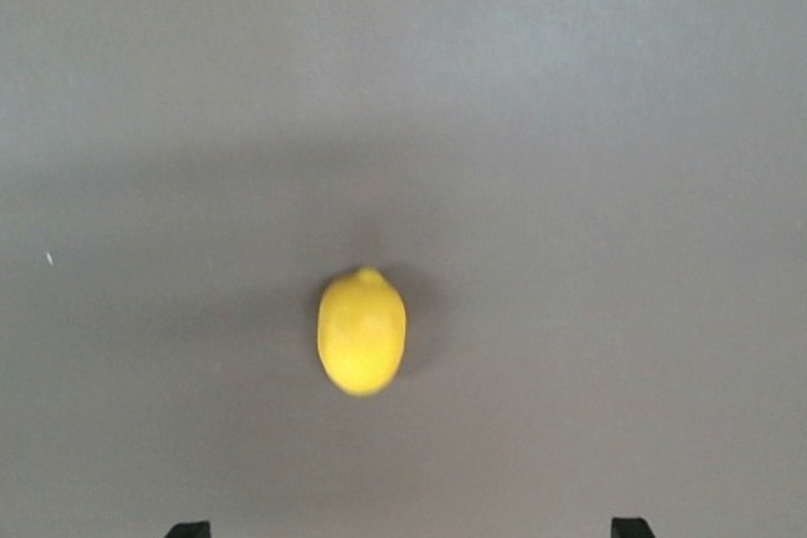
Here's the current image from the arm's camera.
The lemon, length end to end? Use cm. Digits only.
9.1

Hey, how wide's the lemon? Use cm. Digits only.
6.1

